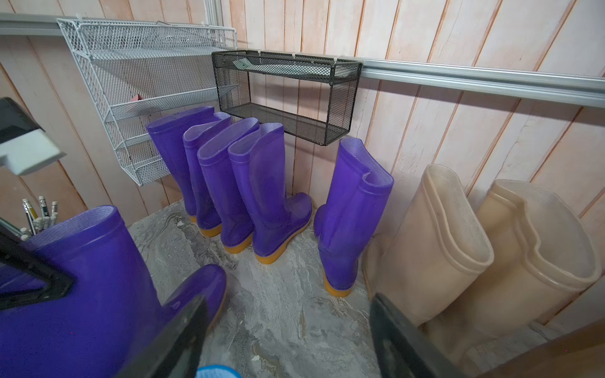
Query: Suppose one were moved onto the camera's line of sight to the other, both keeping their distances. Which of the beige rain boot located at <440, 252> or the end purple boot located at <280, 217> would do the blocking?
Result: the beige rain boot
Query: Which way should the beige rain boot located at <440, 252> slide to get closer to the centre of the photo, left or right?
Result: left
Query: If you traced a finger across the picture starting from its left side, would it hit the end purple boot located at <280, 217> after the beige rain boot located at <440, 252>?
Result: no
